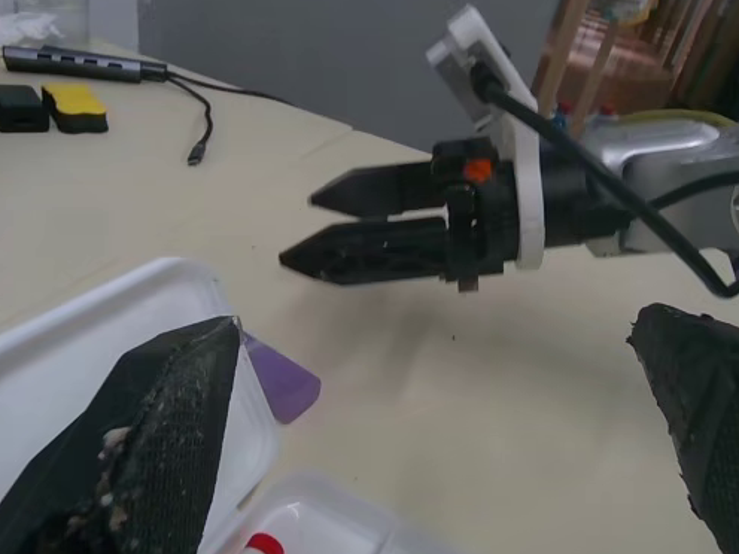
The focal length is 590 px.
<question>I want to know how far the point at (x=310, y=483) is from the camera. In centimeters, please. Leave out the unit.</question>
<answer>23.3</answer>
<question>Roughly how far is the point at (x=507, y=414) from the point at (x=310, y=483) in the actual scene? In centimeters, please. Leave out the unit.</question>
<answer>11.1</answer>
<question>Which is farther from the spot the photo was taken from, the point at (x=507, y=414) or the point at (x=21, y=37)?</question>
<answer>point at (x=21, y=37)</answer>
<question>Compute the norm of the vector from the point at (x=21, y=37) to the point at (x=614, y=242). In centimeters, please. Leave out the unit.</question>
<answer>61.7</answer>
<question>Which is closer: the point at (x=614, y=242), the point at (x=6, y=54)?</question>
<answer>point at (x=614, y=242)</answer>
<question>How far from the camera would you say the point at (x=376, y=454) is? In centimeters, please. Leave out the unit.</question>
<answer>25.4</answer>
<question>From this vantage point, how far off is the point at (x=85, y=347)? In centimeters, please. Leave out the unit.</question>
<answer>16.6</answer>
